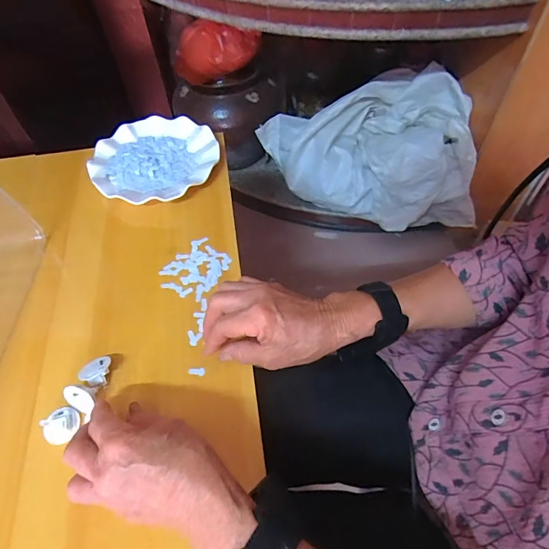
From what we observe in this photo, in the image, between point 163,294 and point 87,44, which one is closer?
point 163,294

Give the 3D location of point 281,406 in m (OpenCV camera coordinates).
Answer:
(0.008, 0.145, 0.438)

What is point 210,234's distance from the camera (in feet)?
1.71

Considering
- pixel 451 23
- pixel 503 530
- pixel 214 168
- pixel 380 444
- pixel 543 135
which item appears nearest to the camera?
pixel 503 530

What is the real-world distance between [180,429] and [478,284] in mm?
299

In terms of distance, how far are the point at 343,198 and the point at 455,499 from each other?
79.2 cm

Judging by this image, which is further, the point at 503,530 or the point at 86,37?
the point at 86,37

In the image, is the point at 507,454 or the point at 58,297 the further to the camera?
the point at 58,297

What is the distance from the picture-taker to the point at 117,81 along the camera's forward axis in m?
1.13

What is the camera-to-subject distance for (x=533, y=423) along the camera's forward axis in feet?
0.93

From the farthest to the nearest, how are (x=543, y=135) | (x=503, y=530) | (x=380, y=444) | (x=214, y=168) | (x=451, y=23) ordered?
(x=543, y=135), (x=451, y=23), (x=214, y=168), (x=380, y=444), (x=503, y=530)

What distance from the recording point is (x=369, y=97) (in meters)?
0.98

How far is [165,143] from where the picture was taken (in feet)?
2.03

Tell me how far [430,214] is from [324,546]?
2.747ft

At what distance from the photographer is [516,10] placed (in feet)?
2.27

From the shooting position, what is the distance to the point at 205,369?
41.4cm

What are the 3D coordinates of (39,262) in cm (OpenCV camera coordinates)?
(-29.8, -1.6, 50.6)

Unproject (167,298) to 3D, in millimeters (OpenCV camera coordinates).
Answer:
(-125, 28, 467)

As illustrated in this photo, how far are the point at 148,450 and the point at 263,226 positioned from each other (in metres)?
1.27

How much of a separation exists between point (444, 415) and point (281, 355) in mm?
169

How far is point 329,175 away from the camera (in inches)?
39.69

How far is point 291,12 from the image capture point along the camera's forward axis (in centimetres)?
72.7

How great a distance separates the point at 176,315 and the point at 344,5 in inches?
24.53
